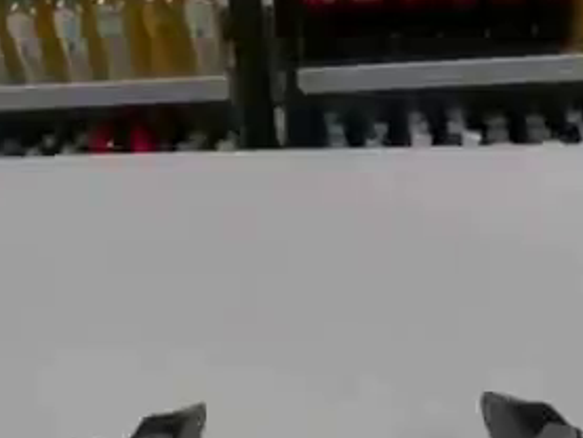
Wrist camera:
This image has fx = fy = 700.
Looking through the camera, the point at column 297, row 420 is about 33.5 cm away.
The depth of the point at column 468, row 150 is 61.9 cm.
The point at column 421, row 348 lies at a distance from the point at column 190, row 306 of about 14.7 cm.
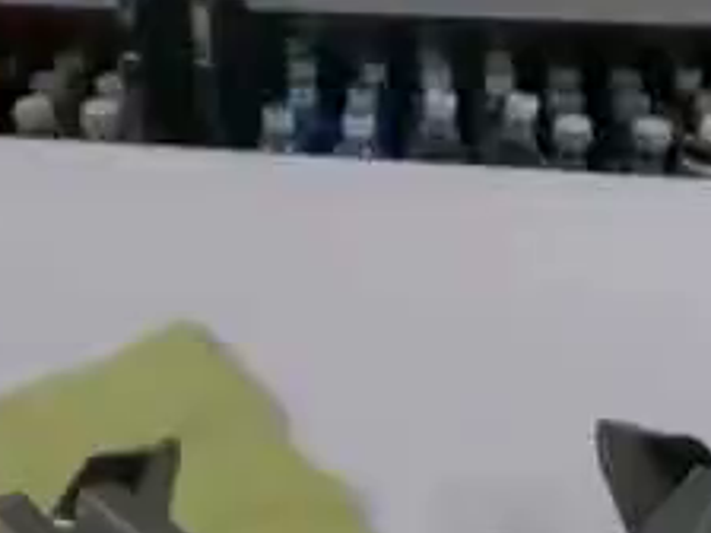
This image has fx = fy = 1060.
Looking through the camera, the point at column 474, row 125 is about 109.0 cm away.
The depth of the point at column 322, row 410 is 36.3 cm.
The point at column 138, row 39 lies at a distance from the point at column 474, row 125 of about 35.8 cm.
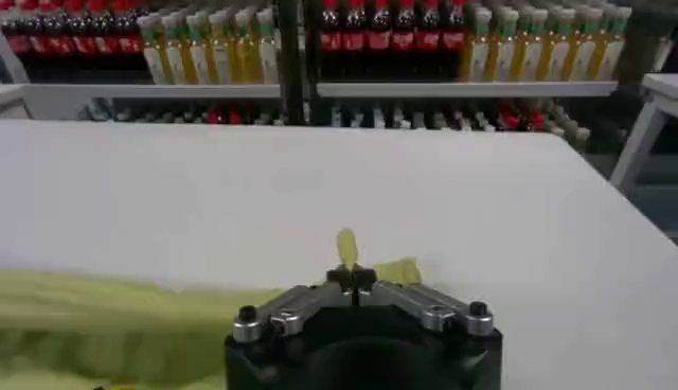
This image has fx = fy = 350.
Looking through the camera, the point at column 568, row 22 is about 96.0 cm away.
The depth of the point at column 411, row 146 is 55.0 cm.
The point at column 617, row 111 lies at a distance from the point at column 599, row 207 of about 87.7 cm.
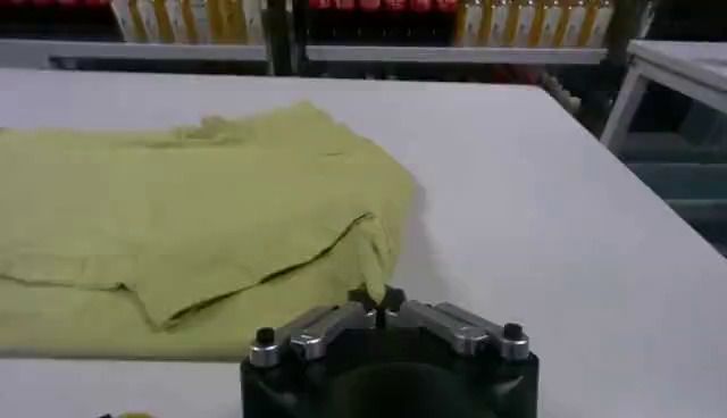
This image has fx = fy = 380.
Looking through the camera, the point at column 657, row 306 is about 26.4 cm away.
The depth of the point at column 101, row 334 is 22.9 cm.
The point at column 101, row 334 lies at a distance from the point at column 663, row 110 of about 268.7 cm.
